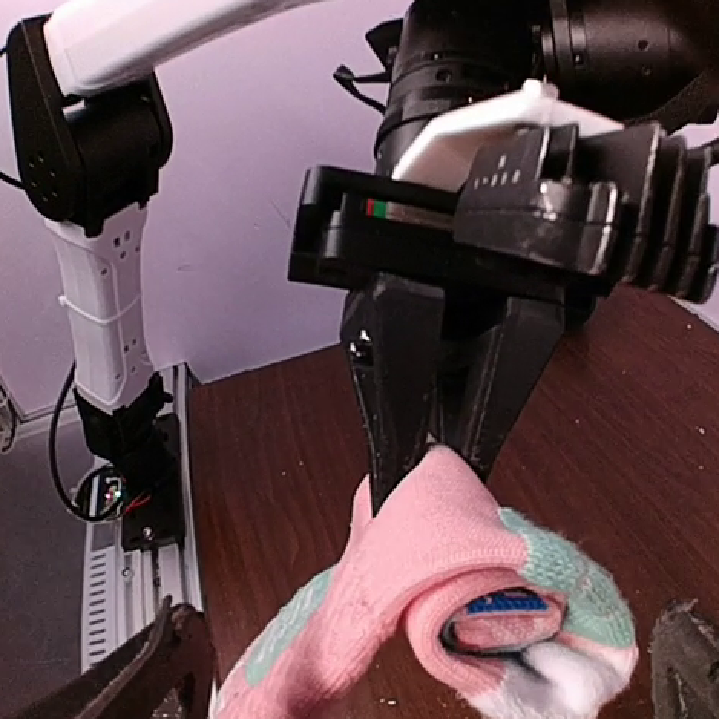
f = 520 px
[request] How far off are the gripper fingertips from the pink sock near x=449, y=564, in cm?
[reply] 1.6 cm
